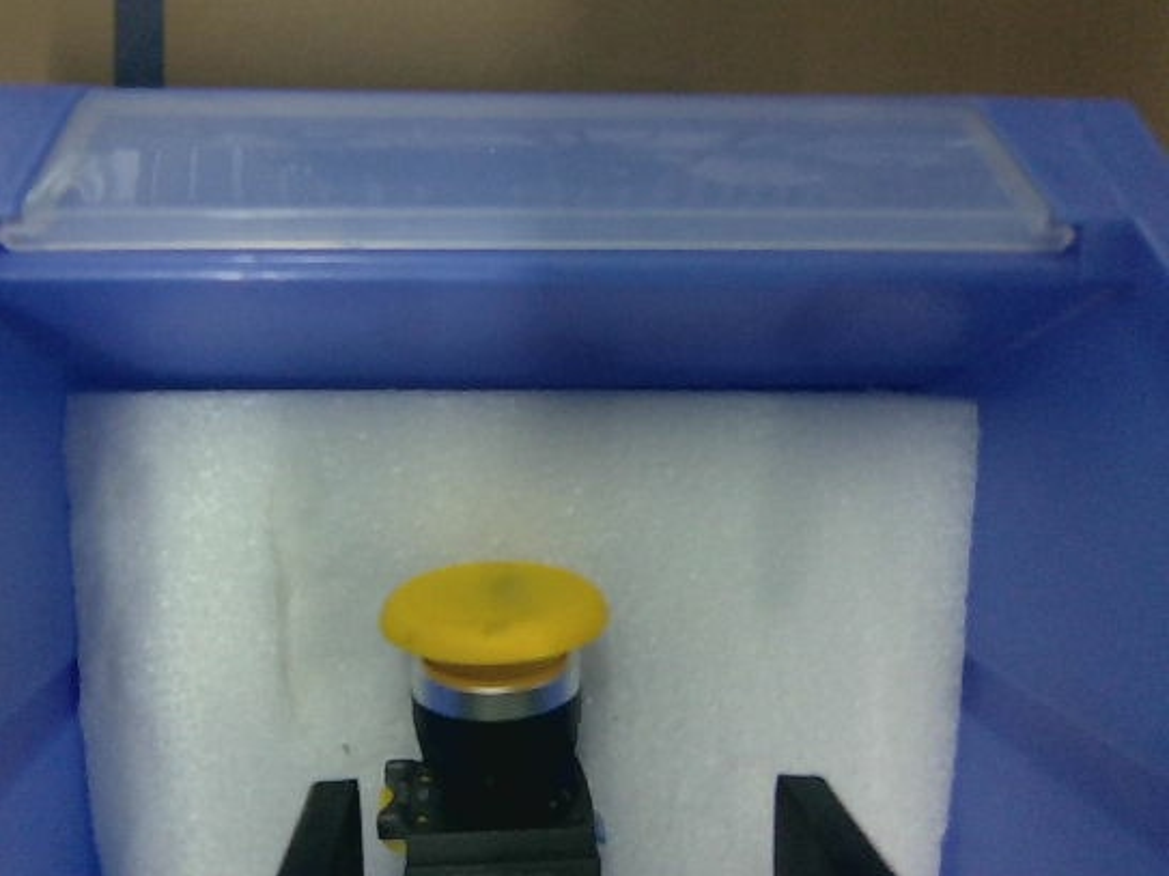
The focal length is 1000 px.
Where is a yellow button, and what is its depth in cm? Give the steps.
Position in the image: (483, 614)
Edges: (382, 613), (608, 613)
Span in pixels = 608 - 382 = 226 px
Physical span: about 3.8 cm
Distance = focal length * physical span / span in pixels = 1000 * 3.8 / 226 = 16.8 cm
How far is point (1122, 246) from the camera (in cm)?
14.8
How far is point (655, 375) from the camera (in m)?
0.182
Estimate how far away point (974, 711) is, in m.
0.191
